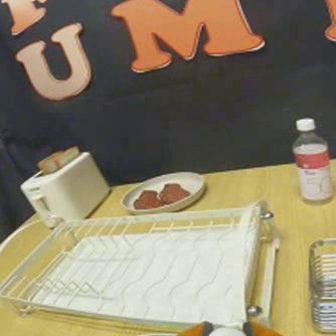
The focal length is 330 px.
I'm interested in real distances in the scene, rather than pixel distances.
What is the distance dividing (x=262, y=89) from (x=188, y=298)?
57.5cm

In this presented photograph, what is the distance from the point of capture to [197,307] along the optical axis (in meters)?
0.411

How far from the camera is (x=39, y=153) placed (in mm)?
1145

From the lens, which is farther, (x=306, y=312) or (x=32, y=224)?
(x=32, y=224)

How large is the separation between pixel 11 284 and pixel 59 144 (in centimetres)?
65.6

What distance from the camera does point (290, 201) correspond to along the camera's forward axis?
1.964 ft

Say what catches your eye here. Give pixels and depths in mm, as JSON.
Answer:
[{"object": "white dish rack", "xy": [139, 267], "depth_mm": 541}]

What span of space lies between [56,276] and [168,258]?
0.242m

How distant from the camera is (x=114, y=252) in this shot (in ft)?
2.000

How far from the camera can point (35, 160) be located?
45.48 inches

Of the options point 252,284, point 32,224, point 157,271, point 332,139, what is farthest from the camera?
point 32,224

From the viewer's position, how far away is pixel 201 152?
2.937 ft

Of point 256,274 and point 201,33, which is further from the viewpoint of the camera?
point 201,33

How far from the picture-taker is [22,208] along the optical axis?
1172mm

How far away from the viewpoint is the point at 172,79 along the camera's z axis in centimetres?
83.6

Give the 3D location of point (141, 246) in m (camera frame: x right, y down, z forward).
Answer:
(-0.052, 0.166, 0.596)

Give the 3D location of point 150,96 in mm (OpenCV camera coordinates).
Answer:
(-52, -223, 885)

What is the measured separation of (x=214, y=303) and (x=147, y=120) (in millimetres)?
642
